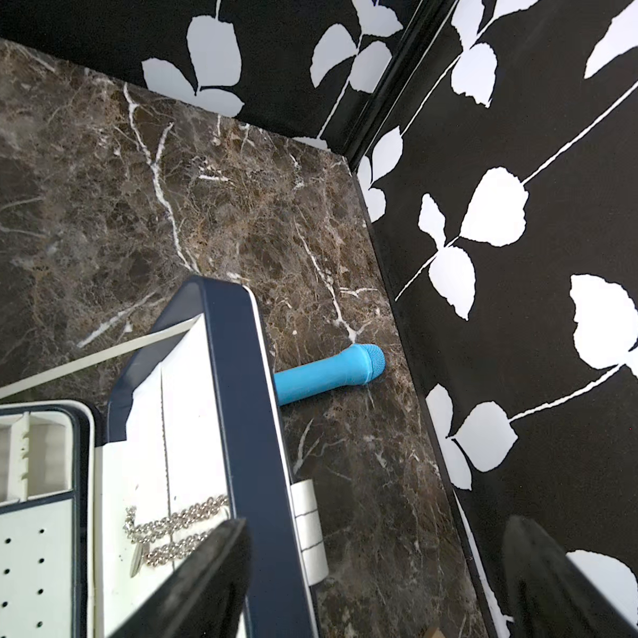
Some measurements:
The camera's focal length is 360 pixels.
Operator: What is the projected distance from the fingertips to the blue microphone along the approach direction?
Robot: 294 millimetres
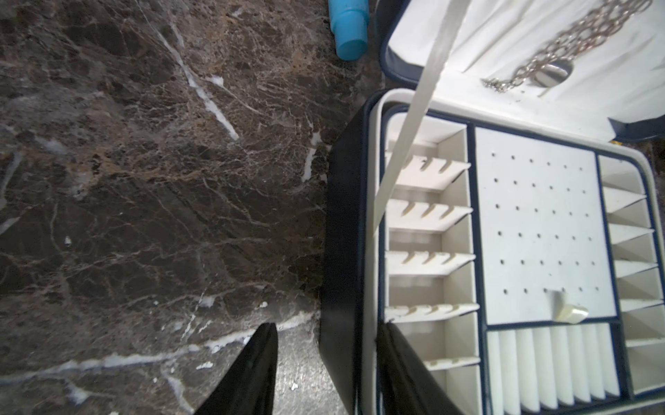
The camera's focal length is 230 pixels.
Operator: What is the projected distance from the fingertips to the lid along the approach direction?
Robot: 116 millimetres
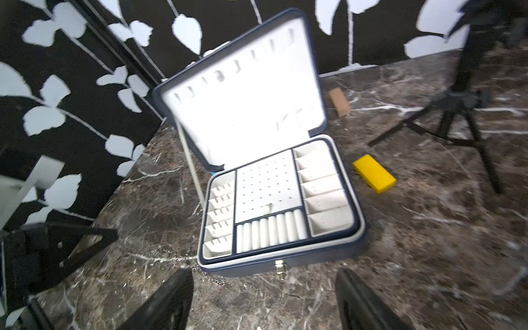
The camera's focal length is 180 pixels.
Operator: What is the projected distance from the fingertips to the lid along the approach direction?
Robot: 235 millimetres
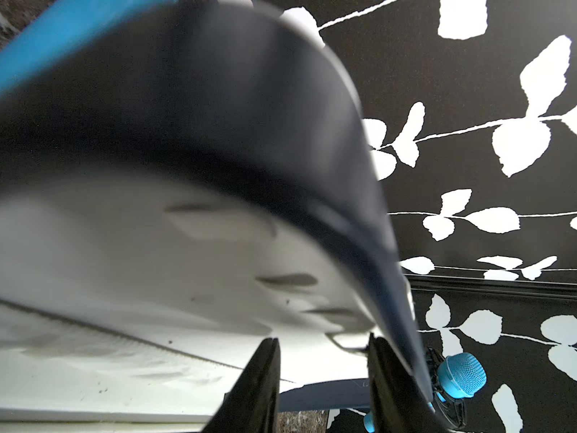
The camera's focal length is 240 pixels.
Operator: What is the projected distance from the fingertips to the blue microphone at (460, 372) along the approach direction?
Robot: 139 millimetres
